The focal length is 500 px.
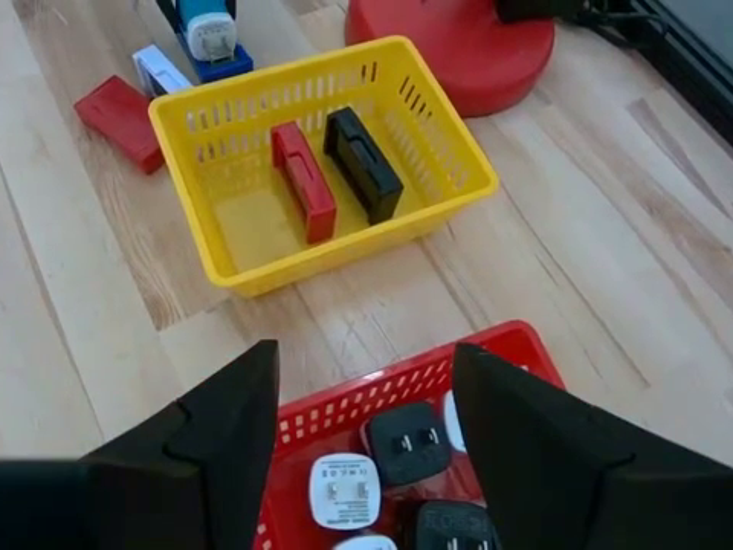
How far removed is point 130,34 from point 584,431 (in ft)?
1.247

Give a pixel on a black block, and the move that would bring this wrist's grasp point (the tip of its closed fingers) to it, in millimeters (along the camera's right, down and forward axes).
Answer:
(362,159), offset (-3, -84, 171)

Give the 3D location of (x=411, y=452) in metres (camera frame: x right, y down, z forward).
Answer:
(0.019, 0.076, 0.213)

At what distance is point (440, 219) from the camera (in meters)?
0.270

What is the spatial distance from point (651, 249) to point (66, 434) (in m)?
0.355

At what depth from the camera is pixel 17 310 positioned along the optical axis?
0.249 m

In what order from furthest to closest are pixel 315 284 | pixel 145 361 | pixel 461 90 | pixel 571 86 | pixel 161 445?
pixel 571 86
pixel 461 90
pixel 315 284
pixel 145 361
pixel 161 445

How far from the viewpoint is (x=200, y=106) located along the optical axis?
10.19 inches

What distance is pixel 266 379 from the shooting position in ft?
0.285

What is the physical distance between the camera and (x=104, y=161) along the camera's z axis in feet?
0.959

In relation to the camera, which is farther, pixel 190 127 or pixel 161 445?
pixel 190 127

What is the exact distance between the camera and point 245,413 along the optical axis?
74mm

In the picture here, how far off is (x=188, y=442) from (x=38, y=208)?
27.9 centimetres

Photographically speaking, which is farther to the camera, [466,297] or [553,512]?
[466,297]

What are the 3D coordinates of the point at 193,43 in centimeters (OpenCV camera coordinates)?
(-10.9, -14.5, 30.2)

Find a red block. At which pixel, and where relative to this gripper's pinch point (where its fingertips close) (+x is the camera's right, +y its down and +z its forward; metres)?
(303, 181), offset (-0.035, -0.070, 0.159)

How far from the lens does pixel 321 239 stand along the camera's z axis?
0.942ft

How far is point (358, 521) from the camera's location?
0.670ft

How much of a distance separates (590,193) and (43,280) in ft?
1.115
